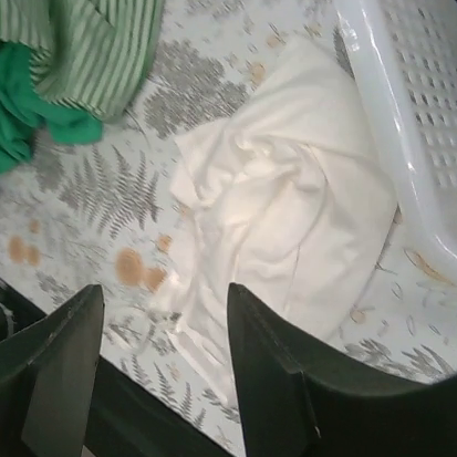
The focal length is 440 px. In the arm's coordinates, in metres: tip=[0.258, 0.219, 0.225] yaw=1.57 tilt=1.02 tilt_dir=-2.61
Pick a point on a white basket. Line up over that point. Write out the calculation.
White basket: at (449, 155)
Going straight down, the gripper lands at: (342, 257)
Error right in the picture ≈ 0.066 m
Error up in the picture ≈ 0.057 m
Picture right, in the arm's axes = (cos(yaw), sin(yaw)) = (cos(1.57), sin(1.57)) = (0.001, 1.000)
Picture up, in the arm's axes = (-sin(yaw), cos(yaw)) = (-1.000, 0.001)
Move = error right * picture right + error up * picture up = 0.066 * (0.001, 1.000) + 0.057 * (-1.000, 0.001) = (-0.057, 0.066) m
Goal = tip + move = (0.258, 0.219) + (-0.057, 0.066) = (0.201, 0.285) m
Distance to move = sqrt((-0.057)^2 + 0.066^2) = 0.087 m
Lined up to begin with (within 0.02 m)? 0.087 >= 0.02, so no
